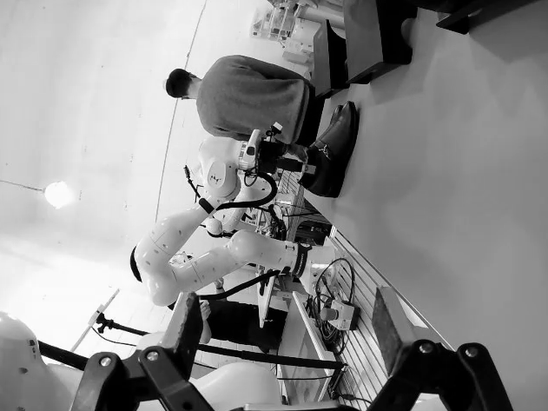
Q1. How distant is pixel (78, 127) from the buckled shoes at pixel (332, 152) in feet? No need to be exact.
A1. ~17 ft

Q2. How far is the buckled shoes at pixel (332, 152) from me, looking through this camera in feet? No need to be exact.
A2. ~3 ft

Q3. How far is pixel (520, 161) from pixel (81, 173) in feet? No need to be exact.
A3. ~19 ft

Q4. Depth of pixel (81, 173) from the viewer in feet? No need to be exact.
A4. ~15 ft

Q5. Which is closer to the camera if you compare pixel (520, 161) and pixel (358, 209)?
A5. Pixel (520, 161)

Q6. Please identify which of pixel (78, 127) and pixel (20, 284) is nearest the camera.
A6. Pixel (20, 284)

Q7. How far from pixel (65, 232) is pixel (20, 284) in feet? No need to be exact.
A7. ~6 ft

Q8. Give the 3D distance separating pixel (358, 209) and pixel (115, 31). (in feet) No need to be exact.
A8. ~19 ft

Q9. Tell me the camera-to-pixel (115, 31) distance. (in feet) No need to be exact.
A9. ~15 ft

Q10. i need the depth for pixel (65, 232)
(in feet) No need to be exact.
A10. ~16 ft

